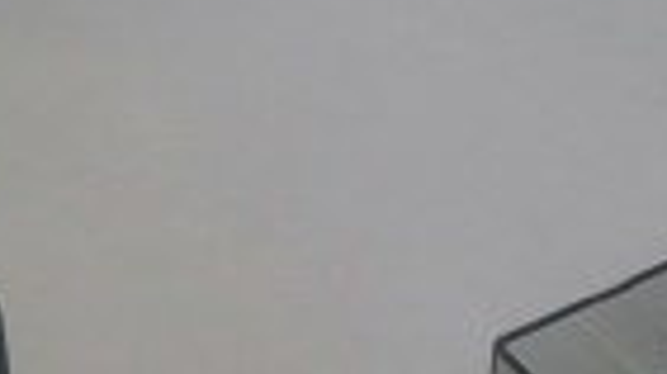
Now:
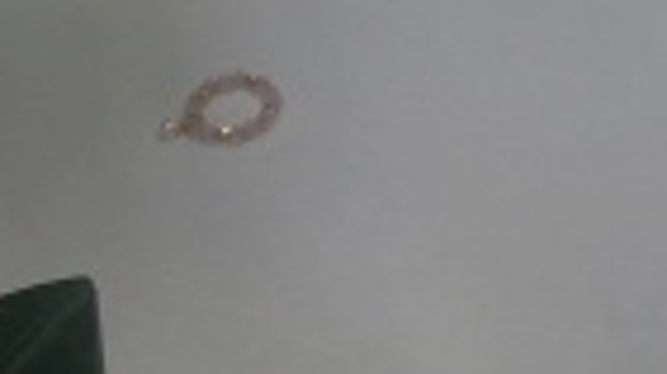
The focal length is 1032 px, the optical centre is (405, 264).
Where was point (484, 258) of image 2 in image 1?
[27, 18]
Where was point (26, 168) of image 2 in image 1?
out of view
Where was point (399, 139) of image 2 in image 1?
out of view
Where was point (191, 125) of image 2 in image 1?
out of view
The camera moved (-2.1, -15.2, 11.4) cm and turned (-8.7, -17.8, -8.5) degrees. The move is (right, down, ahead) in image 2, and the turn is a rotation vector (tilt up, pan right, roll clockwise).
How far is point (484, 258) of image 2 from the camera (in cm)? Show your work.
In image 1: (27, 18)
Lens distortion: small
Corrected for the turn = (27, 18) rotated by (8.7, 17.8, 8.5) degrees = (404, -167)
Shift in y = -167 - 258 = -425 px
Pixels from centre = -167 - 264 = -431 px
Depth = (focal length * move down - pixels from centre * move ahead) / shift = (1032 * (-15.2) - (-431) * 11.4) / (-425) = (-15686.4 - (-4913.4)) / (-425) = -10773 / (-425) = 25.3 cm
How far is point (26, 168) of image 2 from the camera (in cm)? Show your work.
In image 1: out of view, so can't triangulate
Depth by eye: about 28.2 cm
